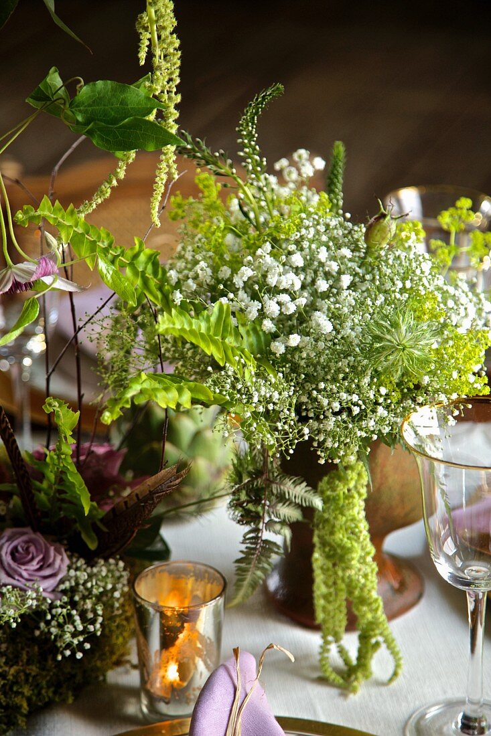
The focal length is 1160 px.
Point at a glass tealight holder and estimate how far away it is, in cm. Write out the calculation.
Position in the image: (176, 633)
Endpoints: (167, 718), (185, 561)
Size in the image = sqrt((185 - 167)**2 + (718 - 561)**2) = 158 px
True size ~ 11.0 cm
Distance from the camera = focal length * true size / size in the image = 1160 * 11.0 / 158 = 80.8 cm
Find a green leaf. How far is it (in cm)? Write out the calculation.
Position in the image: (130, 135)
Endpoints: (78, 131), (181, 140)
Size in the image = sqrt((181 - 78)**2 + (140 - 131)**2) = 103 px
True size ~ 6.6 cm
Distance from the camera = focal length * true size / size in the image = 1160 * 6.6 / 103 = 74.3 cm
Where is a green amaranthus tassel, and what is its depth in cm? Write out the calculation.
Position in the image: (348, 579)
Endpoints: (339, 470), (357, 689)
Size in the image = sqrt((357 - 339)**2 + (689 - 470)**2) = 220 px
True size ~ 16.2 cm
Distance from the camera = focal length * true size / size in the image = 1160 * 16.2 / 220 = 85.4 cm
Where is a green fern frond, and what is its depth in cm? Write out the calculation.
Position in the image: (264, 514)
Endpoints: (248, 597), (268, 454)
Size in the image = sqrt((268 - 248)**2 + (597 - 454)**2) = 144 px
True size ~ 10.6 cm
Distance from the camera = focal length * true size / size in the image = 1160 * 10.6 / 144 = 85.4 cm
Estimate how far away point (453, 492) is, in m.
0.77
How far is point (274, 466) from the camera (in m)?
0.86
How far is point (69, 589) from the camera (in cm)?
83.5
